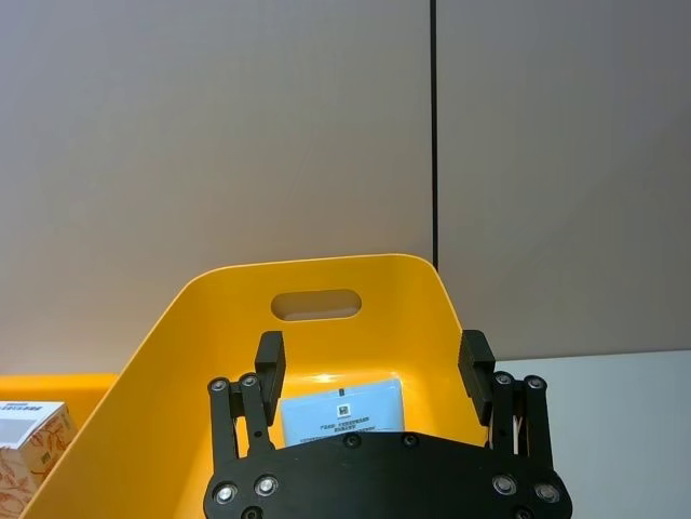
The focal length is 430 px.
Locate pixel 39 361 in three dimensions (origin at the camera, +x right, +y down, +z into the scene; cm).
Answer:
(-31.2, 10.3, 42.5)

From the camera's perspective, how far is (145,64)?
0.296 meters

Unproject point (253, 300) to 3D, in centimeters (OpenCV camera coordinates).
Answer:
(-8.4, 3.6, 37.6)

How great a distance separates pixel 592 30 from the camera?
277 millimetres

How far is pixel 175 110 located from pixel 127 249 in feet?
0.427

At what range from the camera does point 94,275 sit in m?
0.377

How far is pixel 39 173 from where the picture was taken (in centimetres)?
33.6

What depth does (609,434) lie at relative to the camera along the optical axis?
32.6cm

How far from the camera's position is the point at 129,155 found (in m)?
0.327

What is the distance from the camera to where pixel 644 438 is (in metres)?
0.319

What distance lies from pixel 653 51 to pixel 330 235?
10.19 inches

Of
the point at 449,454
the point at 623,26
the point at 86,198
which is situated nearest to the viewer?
the point at 449,454

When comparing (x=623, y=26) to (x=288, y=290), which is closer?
(x=623, y=26)

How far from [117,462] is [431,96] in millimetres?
303

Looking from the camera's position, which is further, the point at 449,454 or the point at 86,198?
the point at 86,198

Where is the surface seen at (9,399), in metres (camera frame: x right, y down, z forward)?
(-0.260, 0.108, 0.323)

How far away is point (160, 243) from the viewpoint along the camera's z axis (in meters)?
0.361

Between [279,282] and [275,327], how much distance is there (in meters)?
0.046

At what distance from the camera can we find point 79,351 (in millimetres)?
417

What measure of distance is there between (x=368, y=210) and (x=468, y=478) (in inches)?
9.86

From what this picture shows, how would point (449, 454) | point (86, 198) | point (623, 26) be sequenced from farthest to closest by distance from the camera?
point (86, 198) → point (623, 26) → point (449, 454)

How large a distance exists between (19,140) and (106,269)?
4.70 inches

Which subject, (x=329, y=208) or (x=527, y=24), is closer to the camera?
(x=527, y=24)
